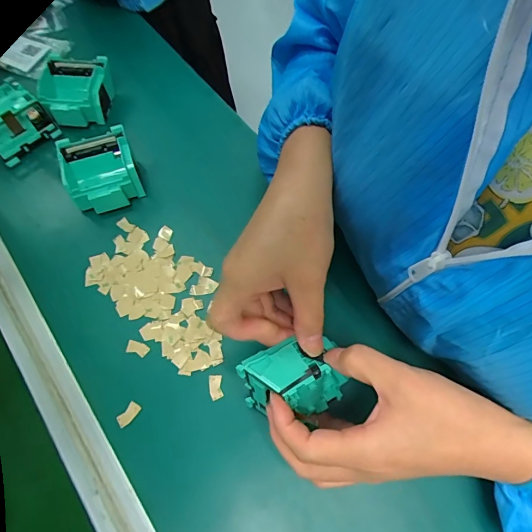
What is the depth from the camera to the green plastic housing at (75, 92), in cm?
44.2
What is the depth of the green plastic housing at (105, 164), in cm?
40.1
